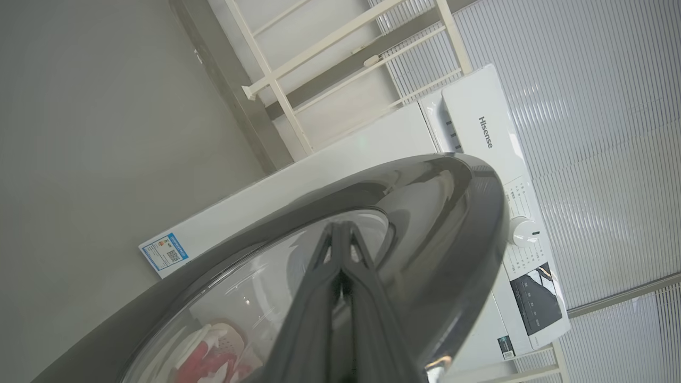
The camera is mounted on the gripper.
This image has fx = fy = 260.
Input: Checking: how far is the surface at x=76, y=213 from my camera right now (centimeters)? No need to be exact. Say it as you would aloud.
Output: Fifty-one centimetres.
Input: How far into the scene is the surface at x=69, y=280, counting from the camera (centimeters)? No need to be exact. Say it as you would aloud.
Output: Forty-six centimetres.
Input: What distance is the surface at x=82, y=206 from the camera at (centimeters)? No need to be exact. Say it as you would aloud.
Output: Fifty-two centimetres.
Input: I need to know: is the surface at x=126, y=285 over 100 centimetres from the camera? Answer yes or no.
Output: No.
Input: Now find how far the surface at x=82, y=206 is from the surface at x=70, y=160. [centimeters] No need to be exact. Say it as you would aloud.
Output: Ten centimetres.
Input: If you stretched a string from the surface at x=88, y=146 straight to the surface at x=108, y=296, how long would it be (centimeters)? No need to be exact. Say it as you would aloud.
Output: Thirty-five centimetres.
